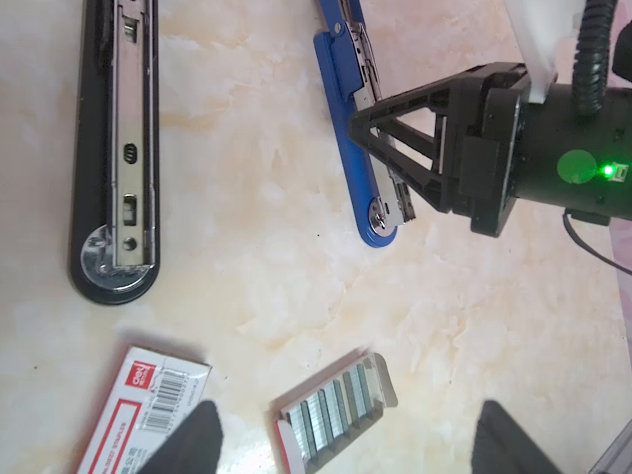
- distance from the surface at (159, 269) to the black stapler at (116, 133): 6.4 centimetres
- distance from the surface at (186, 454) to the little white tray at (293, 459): 16.6 centimetres
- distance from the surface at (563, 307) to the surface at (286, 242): 39.7 centimetres
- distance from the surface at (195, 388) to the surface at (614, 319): 62.3 centimetres
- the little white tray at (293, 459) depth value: 22.6 centimetres
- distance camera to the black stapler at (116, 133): 16.6 centimetres
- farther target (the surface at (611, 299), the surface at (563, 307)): The surface at (611, 299)
